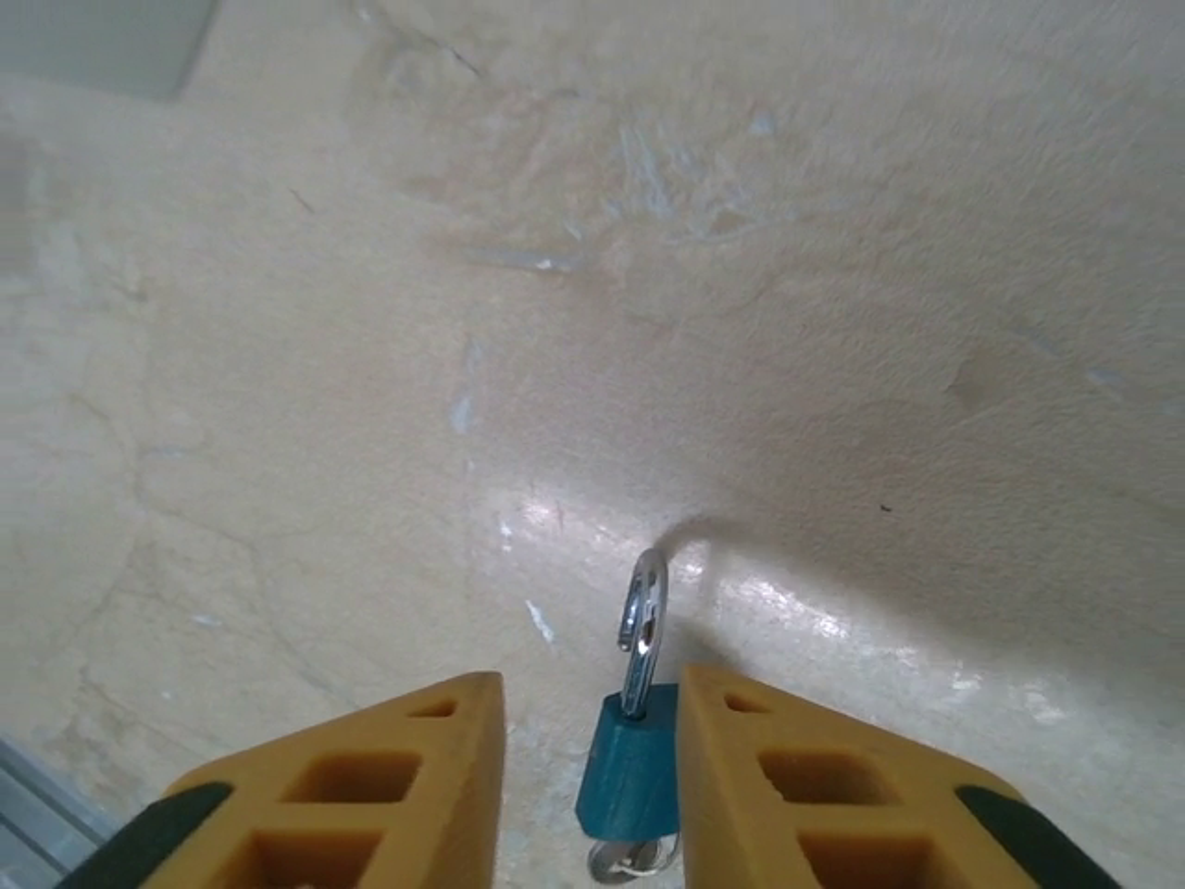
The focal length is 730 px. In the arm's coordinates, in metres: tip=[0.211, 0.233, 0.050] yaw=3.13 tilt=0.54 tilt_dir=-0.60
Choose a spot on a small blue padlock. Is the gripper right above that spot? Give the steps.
Small blue padlock: pixel (636, 775)
Spot straight below the gripper: (668, 624)
Offset right in the image ≈ -0.003 m
Offset up in the image ≈ -0.024 m
Image right, in the arm's axes = (cos(yaw), sin(yaw)) = (cos(3.13), sin(3.13)) = (-1.000, 0.012)
Image up, in the arm's axes = (-sin(yaw), cos(yaw)) = (-0.012, -1.000)
Move = offset right · image right + offset up · image up = -0.003 · (-1.000, 0.012) + (-0.024) · (-0.012, -1.000) = (0.003, 0.024) m
Target = tip + move = (0.211, 0.233) + (0.003, 0.024) = (0.214, 0.257) m
Length of the move = √(0.003² + 0.024²) = 0.024 m
Lined up (within 0.02 m)? 0.024 ≥ 0.02, so no
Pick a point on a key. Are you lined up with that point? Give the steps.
Key: pixel (639, 862)
Spot straight below the gripper: (668, 624)
Offset right in the image ≈ -0.008 m
Offset up in the image ≈ -0.054 m
Image right, in the arm's axes = (cos(yaw), sin(yaw)) = (cos(3.13), sin(3.13)) = (-1.000, 0.012)
Image up, in the arm's axes = (-sin(yaw), cos(yaw)) = (-0.012, -1.000)
Move = offset right · image right + offset up · image up = -0.008 · (-1.000, 0.012) + (-0.054) · (-0.012, -1.000) = (0.009, 0.054) m
Target = tip + move = (0.211, 0.233) + (0.009, 0.054) = (0.220, 0.287) m
Length of the move = √(0.009² + 0.054²) = 0.055 m
Lined up (within 0.02 m)? 0.055 ≥ 0.02, so no
